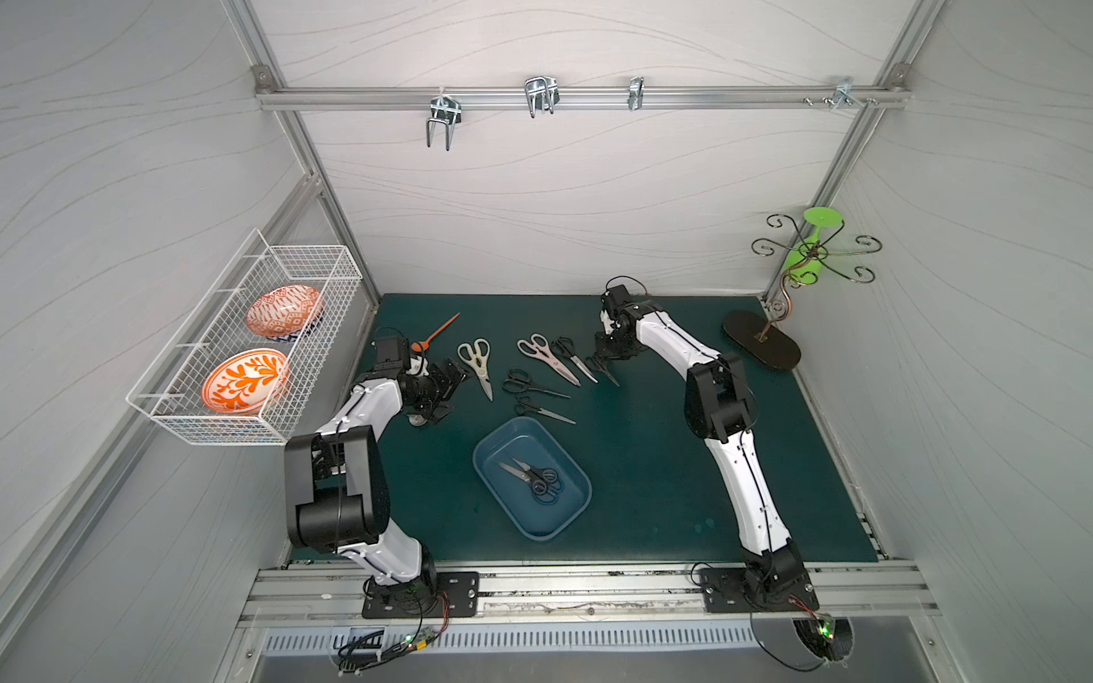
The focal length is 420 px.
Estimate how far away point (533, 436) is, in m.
0.937
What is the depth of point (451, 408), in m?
0.922
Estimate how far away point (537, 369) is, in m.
1.079
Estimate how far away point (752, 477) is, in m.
0.670
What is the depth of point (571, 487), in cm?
87.9
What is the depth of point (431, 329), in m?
1.152
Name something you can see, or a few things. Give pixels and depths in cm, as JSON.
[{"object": "blue plastic storage box", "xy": [524, 439], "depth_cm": 94.2}, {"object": "black handled large scissors", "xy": [538, 479], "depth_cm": 87.3}, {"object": "cream handled kitchen scissors", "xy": [477, 354], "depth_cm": 109.4}, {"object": "blue handled scissors", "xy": [553, 493], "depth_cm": 86.1}, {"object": "black metal cup tree stand", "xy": [750, 332], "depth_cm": 112.5}, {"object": "black scissors", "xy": [525, 405], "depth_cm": 100.4}]
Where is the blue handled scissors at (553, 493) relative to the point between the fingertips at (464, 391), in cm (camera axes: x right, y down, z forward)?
19.7, 20.2, -6.7
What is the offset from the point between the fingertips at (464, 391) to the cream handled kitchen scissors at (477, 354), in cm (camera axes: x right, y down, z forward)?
-0.4, -7.5, 16.5
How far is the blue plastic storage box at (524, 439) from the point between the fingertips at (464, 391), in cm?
17.3
